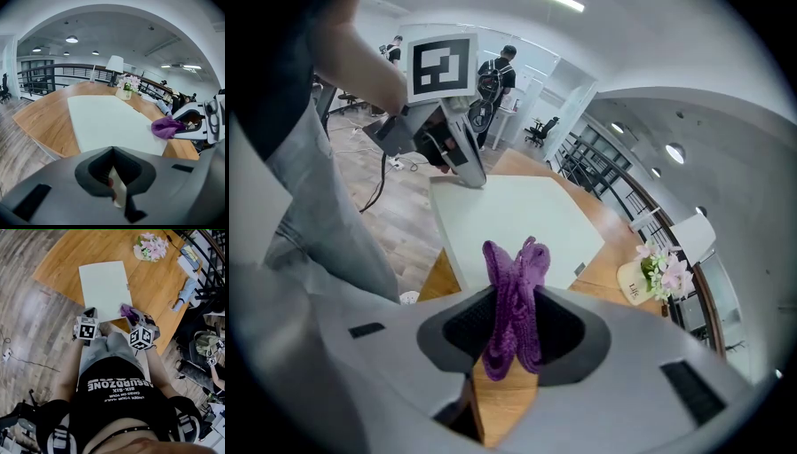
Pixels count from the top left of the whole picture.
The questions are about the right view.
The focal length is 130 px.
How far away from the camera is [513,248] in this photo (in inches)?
6.82

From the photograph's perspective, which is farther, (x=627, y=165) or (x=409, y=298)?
(x=627, y=165)

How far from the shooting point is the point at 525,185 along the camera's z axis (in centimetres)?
28.9

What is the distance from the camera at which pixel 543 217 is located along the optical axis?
24.4 cm

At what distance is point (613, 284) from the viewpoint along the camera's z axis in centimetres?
30.3

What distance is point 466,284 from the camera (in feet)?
0.41

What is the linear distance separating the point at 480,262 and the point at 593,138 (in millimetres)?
6694

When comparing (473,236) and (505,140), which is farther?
(505,140)

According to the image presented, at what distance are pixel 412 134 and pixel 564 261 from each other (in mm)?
256

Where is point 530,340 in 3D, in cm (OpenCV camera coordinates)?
(1.1, 8.2, 7.4)

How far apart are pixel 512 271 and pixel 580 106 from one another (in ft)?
12.90

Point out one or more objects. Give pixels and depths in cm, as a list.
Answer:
- cloth (515, 285): 9.8 cm
- board (514, 222): 20.4 cm

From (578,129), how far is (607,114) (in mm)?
1261

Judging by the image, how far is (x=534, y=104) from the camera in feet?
8.31

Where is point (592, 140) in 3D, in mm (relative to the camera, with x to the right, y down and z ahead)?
(3244, -3453, 4717)

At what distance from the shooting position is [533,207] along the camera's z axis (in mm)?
249

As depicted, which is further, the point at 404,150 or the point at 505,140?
the point at 505,140

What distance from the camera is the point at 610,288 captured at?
288 mm
